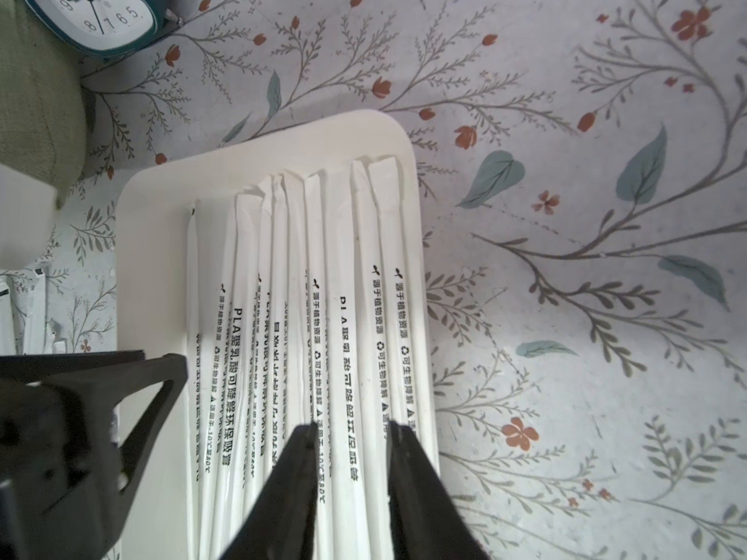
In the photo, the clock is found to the left of the gripper.
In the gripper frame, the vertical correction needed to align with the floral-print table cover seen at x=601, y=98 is 0.081 metres up.
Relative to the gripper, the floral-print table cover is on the right.
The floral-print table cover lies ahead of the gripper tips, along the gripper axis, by 0.105 metres.
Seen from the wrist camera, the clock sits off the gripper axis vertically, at 0.131 metres up.
